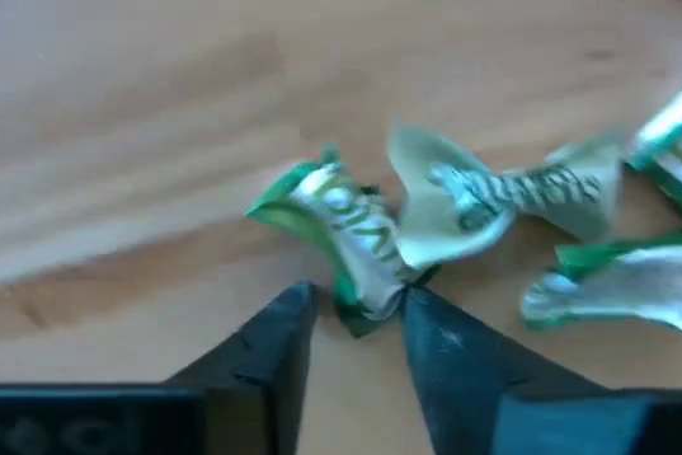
the pale green-and-whitish wrapper located at <315, 203> height off gripper centerline, wrist view:
1.2 in up.
the pale green-and-whitish wrapper located at <315, 203> offset left or right:
0.5 in left.
